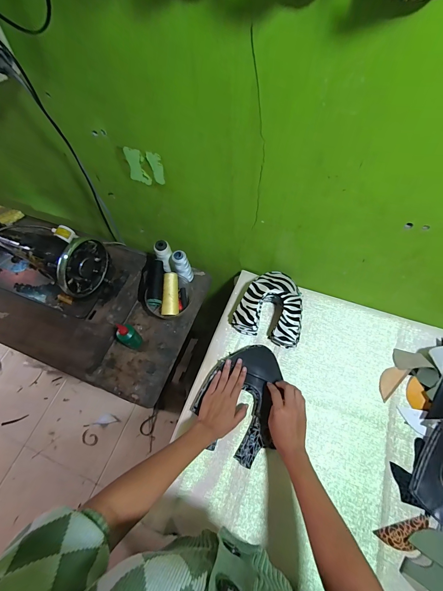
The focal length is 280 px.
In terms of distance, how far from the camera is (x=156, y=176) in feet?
1.967

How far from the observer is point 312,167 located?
1.459 ft

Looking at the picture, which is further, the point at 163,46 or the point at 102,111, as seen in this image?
the point at 102,111

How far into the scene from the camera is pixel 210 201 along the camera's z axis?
2.006ft

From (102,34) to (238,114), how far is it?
0.224 m

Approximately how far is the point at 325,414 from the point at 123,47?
0.763 m

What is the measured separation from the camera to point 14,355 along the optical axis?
1.502 metres

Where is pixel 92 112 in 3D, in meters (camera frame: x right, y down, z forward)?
(-0.247, -0.351, 0.530)

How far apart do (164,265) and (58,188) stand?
1.355 ft

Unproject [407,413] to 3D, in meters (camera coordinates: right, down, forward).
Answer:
(0.406, 0.256, 0.602)

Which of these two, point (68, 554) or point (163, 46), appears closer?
point (68, 554)

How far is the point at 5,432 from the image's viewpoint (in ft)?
4.275

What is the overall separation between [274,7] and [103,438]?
151.2 cm

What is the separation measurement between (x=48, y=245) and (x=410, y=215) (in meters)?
0.705

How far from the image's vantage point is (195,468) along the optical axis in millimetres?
573

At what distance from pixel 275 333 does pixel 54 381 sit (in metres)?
1.276

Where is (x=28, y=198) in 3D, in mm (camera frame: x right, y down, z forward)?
(-663, -332, 950)

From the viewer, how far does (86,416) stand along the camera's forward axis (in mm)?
1324

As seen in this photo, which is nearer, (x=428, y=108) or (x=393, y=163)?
(x=428, y=108)

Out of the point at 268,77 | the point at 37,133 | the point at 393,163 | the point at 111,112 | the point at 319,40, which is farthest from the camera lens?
the point at 37,133

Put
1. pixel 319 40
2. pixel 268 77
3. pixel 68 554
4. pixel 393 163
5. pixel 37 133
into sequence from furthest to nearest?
pixel 37 133 → pixel 393 163 → pixel 268 77 → pixel 319 40 → pixel 68 554

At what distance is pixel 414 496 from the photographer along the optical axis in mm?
532

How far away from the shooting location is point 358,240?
1.765 feet
